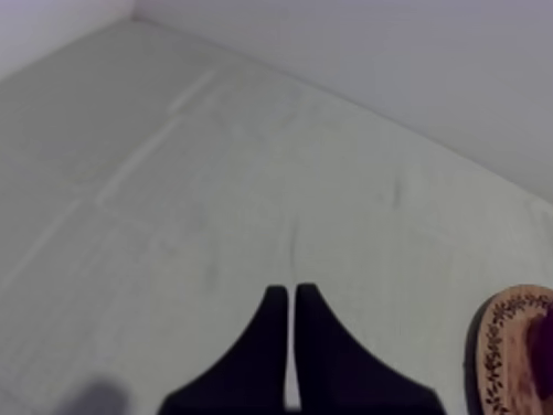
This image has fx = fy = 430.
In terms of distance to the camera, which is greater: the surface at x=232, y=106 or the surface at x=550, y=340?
surface at x=232, y=106
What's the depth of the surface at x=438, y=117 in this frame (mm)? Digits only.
643
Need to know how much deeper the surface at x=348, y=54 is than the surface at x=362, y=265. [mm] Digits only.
237
